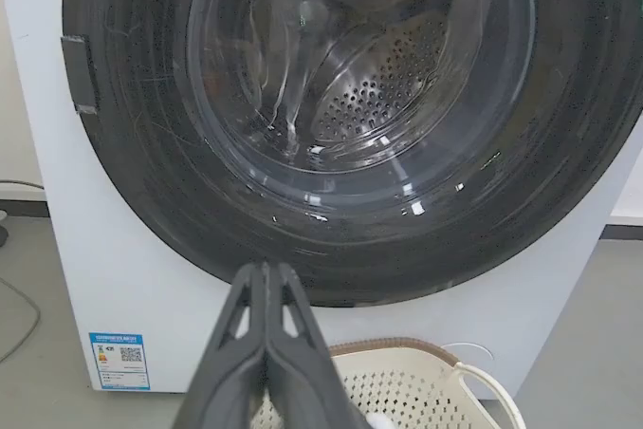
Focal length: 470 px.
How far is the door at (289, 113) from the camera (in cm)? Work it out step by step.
Actual size: about 49.3 cm
Edge pixels: (80, 113), (638, 113)
Size in the image = 638 - 80 = 558 px
Distance from the camera = focal length * actual size / size in the image = 470 * 49.3 / 558 = 41.5 cm
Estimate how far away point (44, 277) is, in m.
0.932
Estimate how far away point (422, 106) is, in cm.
48.5
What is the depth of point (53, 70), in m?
0.415
